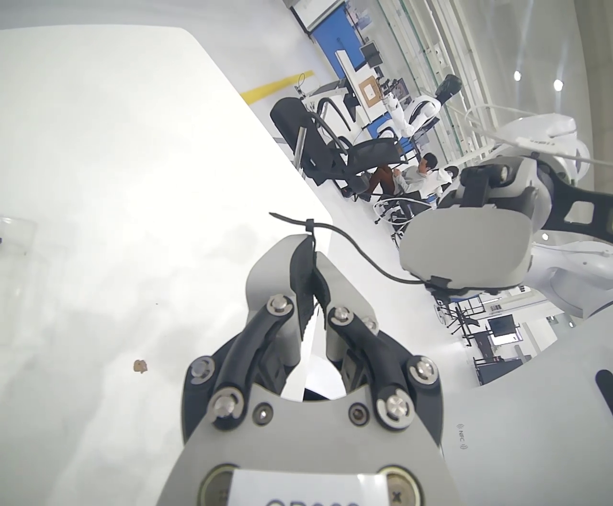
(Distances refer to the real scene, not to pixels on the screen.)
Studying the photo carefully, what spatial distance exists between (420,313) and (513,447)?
155.70 inches

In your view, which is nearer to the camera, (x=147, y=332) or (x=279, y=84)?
(x=147, y=332)

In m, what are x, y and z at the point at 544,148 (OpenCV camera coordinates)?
(0.177, -0.080, 0.160)

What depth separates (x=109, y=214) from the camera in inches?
9.27

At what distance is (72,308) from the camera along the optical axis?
186mm

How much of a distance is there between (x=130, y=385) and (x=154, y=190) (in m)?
0.22

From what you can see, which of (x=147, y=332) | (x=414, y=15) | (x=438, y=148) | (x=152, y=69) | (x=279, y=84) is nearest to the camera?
(x=147, y=332)

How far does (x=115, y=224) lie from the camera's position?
0.778ft

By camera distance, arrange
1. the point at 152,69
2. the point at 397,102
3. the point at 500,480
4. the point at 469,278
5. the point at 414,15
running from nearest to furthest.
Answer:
the point at 469,278, the point at 500,480, the point at 152,69, the point at 397,102, the point at 414,15

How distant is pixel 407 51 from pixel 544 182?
6217 mm

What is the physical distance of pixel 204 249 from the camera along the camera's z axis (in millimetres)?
317

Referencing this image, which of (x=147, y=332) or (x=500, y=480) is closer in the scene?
(x=147, y=332)

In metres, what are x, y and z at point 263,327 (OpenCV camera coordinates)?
(-0.017, 0.026, 0.081)

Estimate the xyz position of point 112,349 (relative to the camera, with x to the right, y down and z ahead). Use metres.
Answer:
(-0.183, 0.088, 0.199)

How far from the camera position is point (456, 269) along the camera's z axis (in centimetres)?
10.4

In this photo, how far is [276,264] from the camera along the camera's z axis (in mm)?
104

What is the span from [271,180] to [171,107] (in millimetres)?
227

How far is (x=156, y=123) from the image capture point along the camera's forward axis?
1.062ft

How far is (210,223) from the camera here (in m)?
0.34

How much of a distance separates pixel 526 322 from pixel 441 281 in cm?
680.1

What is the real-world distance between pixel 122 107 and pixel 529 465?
0.73 metres

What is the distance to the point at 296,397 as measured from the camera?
34.6 cm
